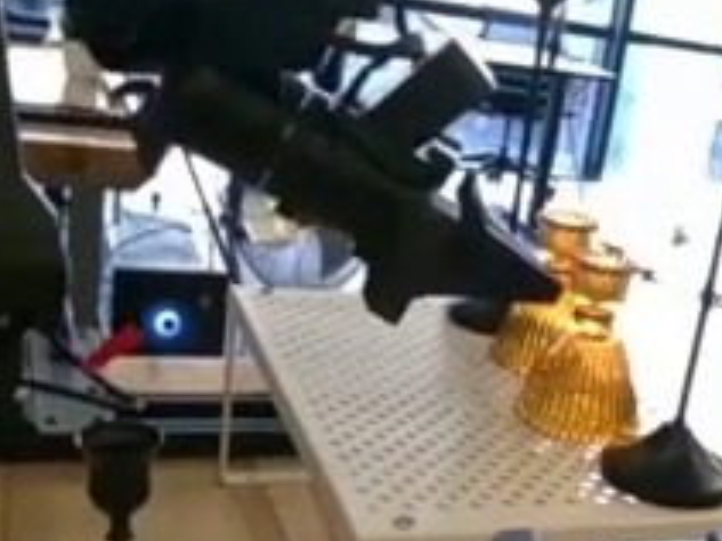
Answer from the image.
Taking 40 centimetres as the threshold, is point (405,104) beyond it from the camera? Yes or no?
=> yes
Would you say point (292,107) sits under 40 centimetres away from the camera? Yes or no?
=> no
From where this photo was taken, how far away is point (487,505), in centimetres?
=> 48.5
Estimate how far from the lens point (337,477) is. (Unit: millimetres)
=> 496
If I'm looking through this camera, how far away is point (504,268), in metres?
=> 0.562
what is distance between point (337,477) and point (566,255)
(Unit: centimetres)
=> 20.1
